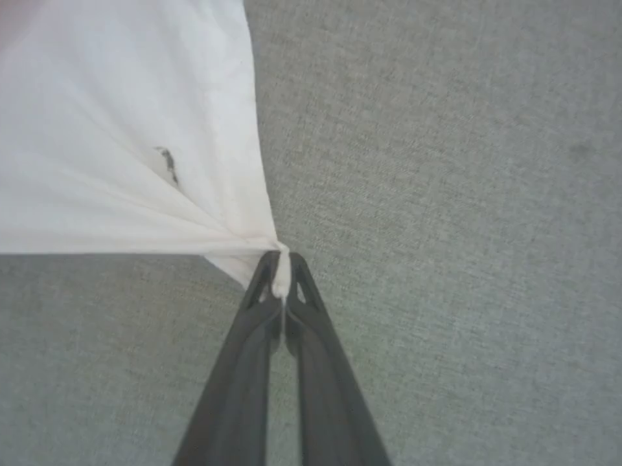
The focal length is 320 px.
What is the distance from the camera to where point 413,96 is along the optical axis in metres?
0.130

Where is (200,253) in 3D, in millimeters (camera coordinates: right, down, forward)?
(-41, 8, 116)

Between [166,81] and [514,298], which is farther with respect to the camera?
[514,298]

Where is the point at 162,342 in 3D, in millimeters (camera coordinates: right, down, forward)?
(-56, 42, 116)

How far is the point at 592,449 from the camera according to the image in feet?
0.462

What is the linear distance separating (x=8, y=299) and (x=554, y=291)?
0.216 m

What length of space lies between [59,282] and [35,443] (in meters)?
0.063

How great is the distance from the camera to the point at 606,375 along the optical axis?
14.2cm

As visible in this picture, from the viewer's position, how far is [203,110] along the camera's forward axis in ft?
0.387

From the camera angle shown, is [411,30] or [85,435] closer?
[85,435]

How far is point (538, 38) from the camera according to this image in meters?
0.144

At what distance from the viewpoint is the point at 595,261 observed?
0.143 metres

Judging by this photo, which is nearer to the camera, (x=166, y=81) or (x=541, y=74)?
(x=166, y=81)

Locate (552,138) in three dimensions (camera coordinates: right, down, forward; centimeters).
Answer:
(9.9, -3.9, 14.1)

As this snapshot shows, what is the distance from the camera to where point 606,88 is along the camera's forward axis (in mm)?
150

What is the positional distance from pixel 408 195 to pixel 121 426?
5.60 inches

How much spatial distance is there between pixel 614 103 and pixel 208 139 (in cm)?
17.6

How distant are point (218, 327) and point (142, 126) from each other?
83mm

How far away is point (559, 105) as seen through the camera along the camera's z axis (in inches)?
5.64

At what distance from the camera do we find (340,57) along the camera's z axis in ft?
0.411

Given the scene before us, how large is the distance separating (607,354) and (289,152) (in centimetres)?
15.6
